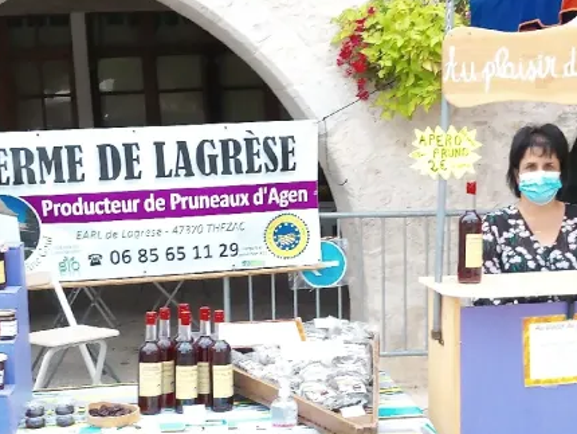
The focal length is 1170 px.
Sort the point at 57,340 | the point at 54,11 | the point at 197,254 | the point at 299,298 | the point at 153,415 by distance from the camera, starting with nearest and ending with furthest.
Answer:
1. the point at 153,415
2. the point at 57,340
3. the point at 197,254
4. the point at 299,298
5. the point at 54,11

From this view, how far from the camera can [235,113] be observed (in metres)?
13.4

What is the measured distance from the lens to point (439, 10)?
6838 millimetres

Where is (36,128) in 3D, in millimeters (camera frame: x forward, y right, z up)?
(13368, -2799, 972)

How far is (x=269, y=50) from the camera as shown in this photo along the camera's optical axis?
7.22 metres

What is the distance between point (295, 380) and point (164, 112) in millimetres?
9459

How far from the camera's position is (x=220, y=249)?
661cm

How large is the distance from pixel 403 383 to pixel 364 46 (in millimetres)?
2087

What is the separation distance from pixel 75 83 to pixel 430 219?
6644 millimetres

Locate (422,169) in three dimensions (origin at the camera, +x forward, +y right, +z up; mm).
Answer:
(4109, 466, 162)

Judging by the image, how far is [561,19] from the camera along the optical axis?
586 cm

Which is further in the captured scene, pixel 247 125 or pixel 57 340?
pixel 247 125

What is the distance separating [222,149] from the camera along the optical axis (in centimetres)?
657

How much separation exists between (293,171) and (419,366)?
158 centimetres

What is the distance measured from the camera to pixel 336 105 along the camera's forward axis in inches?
285

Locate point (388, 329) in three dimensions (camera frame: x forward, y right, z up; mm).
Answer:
(7341, 629, -708)

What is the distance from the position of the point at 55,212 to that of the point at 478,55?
314 centimetres

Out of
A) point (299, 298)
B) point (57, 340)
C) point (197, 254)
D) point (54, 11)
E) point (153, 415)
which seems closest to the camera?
point (153, 415)

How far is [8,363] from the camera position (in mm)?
3829

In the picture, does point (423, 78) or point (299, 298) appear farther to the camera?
point (299, 298)

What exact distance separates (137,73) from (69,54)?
0.75m

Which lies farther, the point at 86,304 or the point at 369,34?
the point at 86,304

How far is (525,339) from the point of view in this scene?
3.89 m
